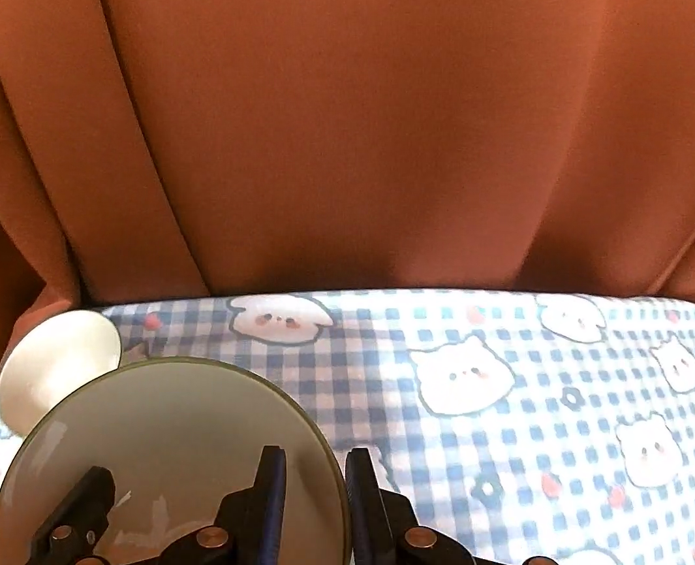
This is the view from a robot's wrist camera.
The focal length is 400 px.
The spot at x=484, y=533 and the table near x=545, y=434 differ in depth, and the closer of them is the spot at x=484, y=533.
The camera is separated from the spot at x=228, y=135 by 284 mm.
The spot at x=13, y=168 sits 223 mm from the camera.
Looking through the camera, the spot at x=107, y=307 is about 385 mm away.
